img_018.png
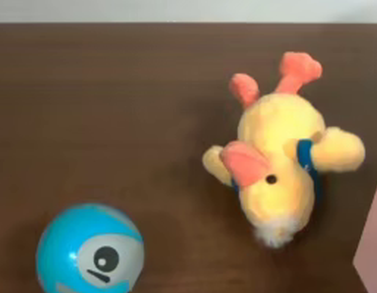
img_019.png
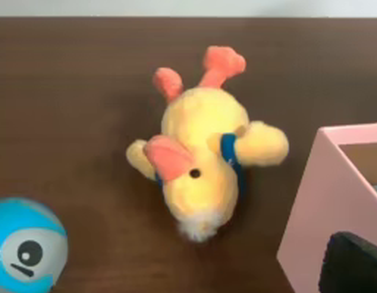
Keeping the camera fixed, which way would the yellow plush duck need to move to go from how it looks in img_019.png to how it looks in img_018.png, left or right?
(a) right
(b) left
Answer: (a)
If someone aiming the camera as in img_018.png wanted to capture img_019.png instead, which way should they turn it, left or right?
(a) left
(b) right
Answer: (b)
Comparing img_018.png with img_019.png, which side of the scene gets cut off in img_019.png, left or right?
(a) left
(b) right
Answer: (a)
